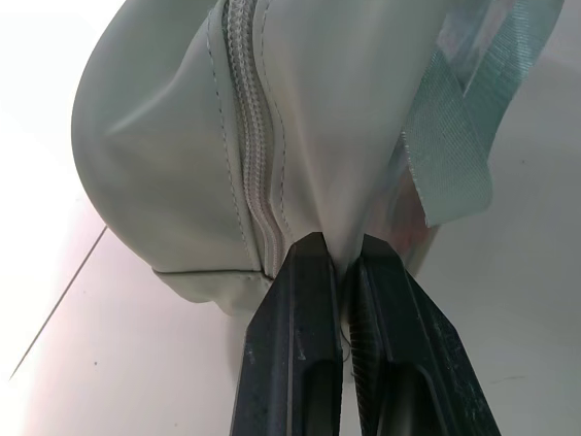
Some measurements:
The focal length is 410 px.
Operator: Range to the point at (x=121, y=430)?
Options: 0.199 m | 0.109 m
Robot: 0.199 m
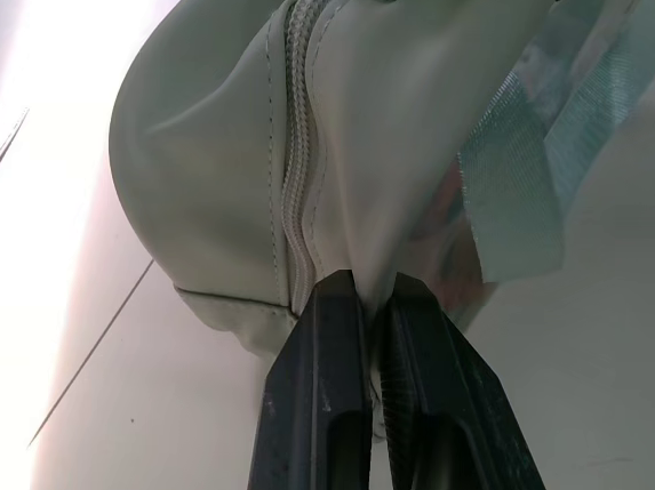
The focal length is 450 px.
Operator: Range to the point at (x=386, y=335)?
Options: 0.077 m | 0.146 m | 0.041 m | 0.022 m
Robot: 0.077 m
